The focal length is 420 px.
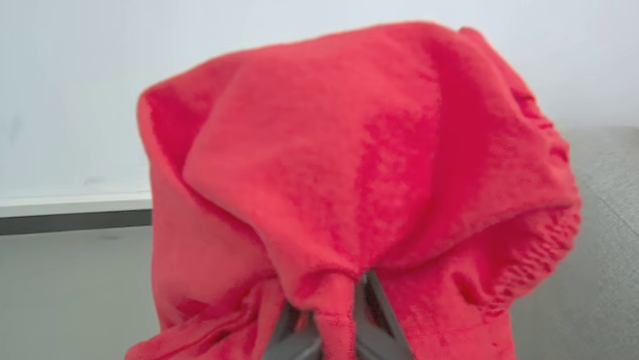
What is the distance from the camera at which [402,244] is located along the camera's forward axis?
0.329 ft

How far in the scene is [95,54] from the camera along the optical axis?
50.5cm

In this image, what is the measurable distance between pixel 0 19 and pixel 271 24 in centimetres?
29.5

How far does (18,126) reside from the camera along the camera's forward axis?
53.5cm

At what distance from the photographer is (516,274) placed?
0.326ft

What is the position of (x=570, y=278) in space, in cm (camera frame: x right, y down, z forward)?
(26.0, 10.2, 42.0)

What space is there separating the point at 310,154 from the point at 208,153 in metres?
0.025

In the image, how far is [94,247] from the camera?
0.632 metres

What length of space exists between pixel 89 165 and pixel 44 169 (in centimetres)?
5.8

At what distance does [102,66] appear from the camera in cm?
51.6

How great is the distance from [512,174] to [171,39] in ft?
1.662

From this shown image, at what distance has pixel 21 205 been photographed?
0.601 metres

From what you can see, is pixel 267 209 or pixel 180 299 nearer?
pixel 267 209

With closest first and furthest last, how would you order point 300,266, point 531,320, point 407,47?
point 300,266 < point 407,47 < point 531,320

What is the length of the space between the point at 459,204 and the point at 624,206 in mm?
415

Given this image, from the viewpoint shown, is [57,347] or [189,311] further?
[57,347]

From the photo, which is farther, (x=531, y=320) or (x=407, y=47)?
(x=531, y=320)

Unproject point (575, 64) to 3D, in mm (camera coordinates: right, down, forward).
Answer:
(435, -196, 717)

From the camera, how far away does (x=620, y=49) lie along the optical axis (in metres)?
0.719

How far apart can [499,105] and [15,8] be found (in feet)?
1.759

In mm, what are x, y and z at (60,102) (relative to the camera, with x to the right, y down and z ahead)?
(-325, -96, 529)

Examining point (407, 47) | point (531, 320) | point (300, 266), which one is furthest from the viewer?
point (531, 320)

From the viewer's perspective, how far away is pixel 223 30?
1.729 feet
